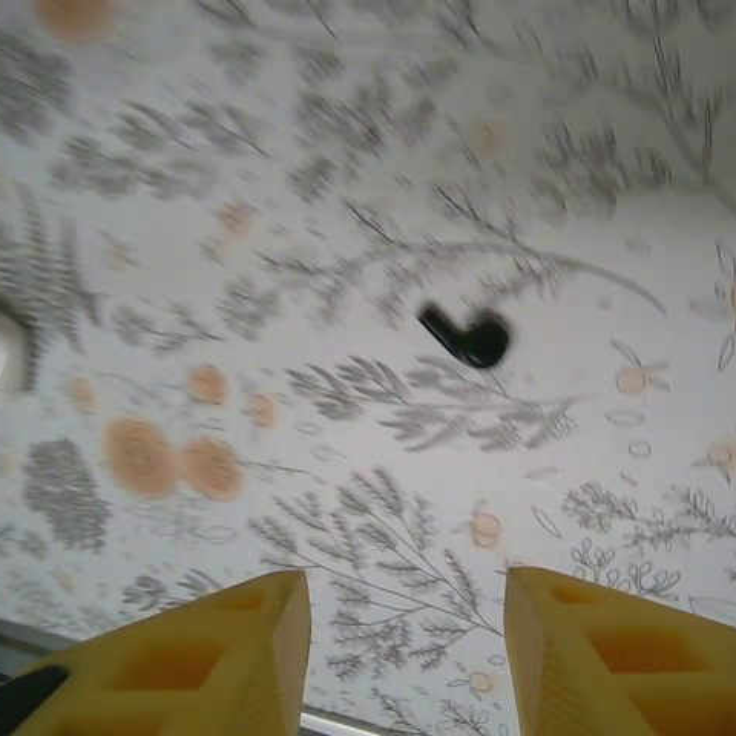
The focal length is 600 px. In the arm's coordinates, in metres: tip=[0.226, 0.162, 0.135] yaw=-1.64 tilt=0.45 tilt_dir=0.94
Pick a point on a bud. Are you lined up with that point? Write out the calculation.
Bud: pixel (465, 335)
Spot straight below the gripper: (537, 406)
Offset right in the picture ~ -0.024 m
Offset up in the picture ~ 0.023 m
Picture right, in the arm's axes = (cos(yaw), sin(yaw)) = (cos(-1.64), sin(-1.64)) = (-0.069, -0.998)
Picture up, in the arm's axes = (-sin(yaw), cos(yaw)) = (0.998, -0.069)
Move = offset right * picture right + offset up * picture up = -0.024 * (-0.069, -0.998) + 0.023 * (0.998, -0.069) = (0.025, 0.022) m
Target = tip + move = (0.226, 0.162) + (0.025, 0.022) = (0.251, 0.184) m
Distance to move = sqrt(0.025**2 + 0.022**2) = 0.033 m
Lined up (within 0.02 m)? 0.033 >= 0.02, so no
